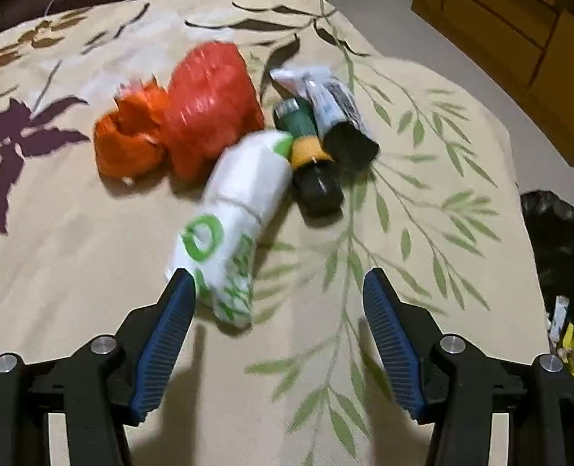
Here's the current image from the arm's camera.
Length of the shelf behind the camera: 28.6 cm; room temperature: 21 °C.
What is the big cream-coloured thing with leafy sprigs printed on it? A patterned cloth, perhaps a bedspread
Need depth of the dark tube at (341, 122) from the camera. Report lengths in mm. 156 mm
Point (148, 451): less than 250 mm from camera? yes
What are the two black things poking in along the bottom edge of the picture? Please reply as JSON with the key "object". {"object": "gripper fingers"}
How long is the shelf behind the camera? 28.6 cm
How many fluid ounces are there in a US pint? There are 16 US fluid ounces in a US pint.
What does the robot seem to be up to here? Picking up small items from fabric
